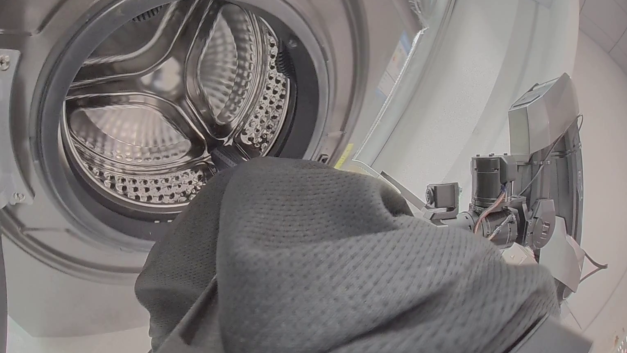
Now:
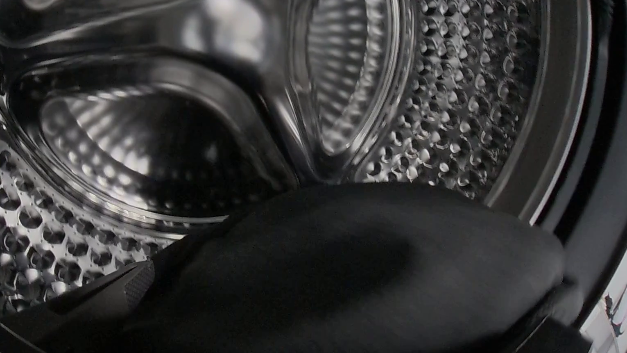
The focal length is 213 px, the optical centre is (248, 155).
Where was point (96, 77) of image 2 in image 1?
[101, 100]
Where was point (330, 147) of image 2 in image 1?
[219, 121]
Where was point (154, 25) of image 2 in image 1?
[129, 79]
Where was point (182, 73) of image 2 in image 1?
[143, 97]
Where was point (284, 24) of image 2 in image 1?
[184, 73]
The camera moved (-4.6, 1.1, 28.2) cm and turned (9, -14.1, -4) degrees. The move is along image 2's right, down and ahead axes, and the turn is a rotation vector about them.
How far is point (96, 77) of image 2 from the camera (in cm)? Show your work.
In image 1: (101, 100)
Lens distortion: too large to triangulate
Depth ≈ 16.6 cm
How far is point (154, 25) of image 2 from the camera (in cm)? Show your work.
In image 1: (129, 79)
Lens distortion: too large to triangulate
Depth ≈ 15.2 cm
